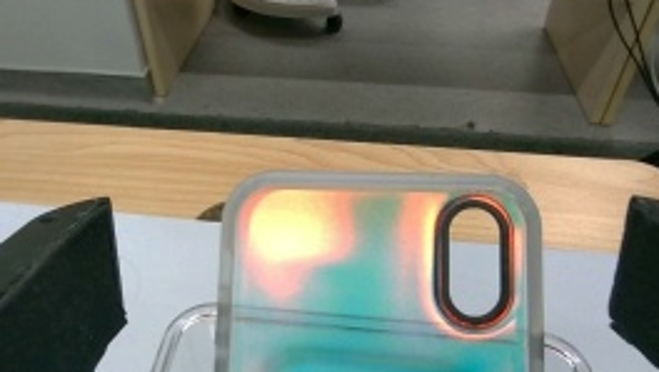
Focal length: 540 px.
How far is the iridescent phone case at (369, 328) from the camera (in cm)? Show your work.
True size ~ 7.5 cm
Edge pixels: (218, 328), (540, 328)
Size in the image = 540 - 218 = 322 px
Distance from the camera = focal length * true size / size in the image = 540 * 7.5 / 322 = 12.6 cm
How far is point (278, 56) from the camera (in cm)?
166.2
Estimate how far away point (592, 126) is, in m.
1.391
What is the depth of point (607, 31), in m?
1.339
